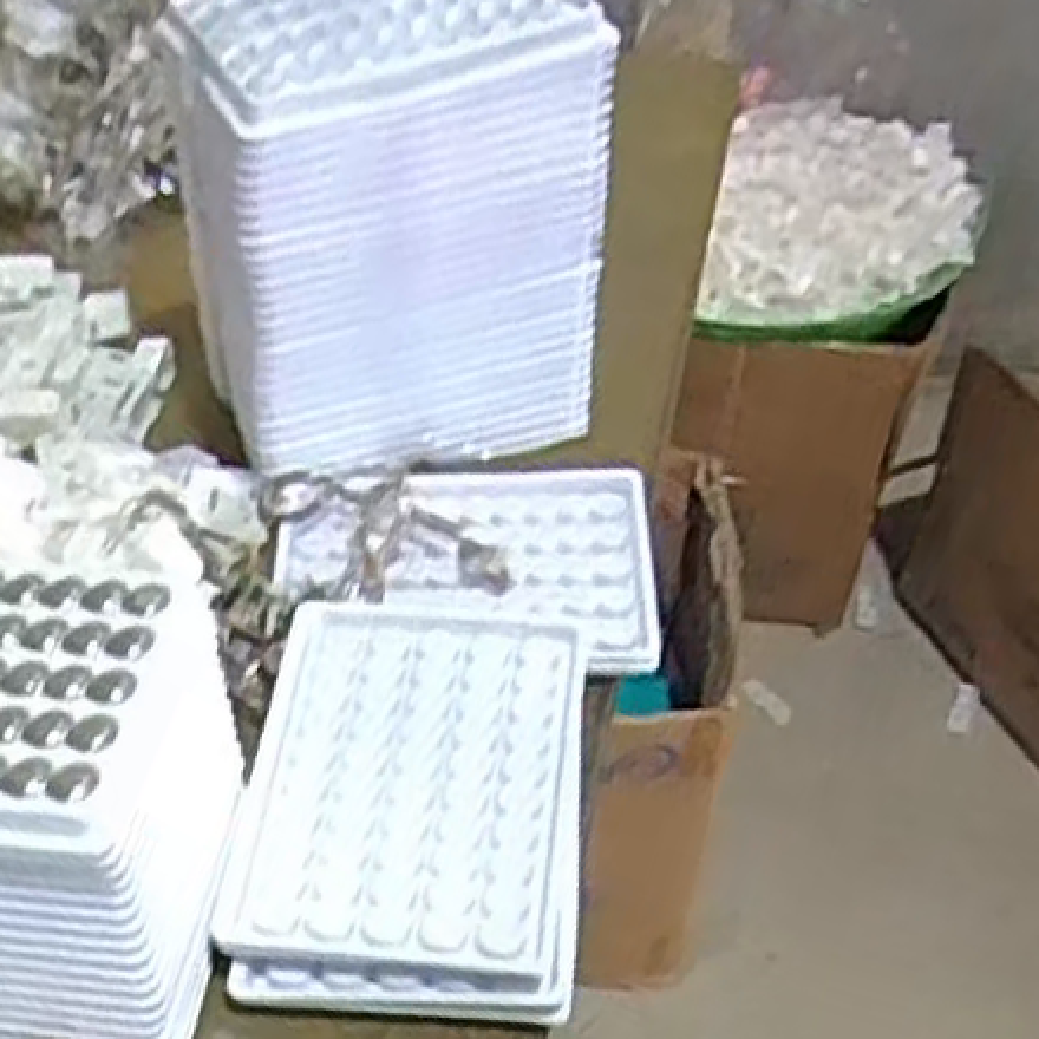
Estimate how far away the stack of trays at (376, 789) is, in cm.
47.7
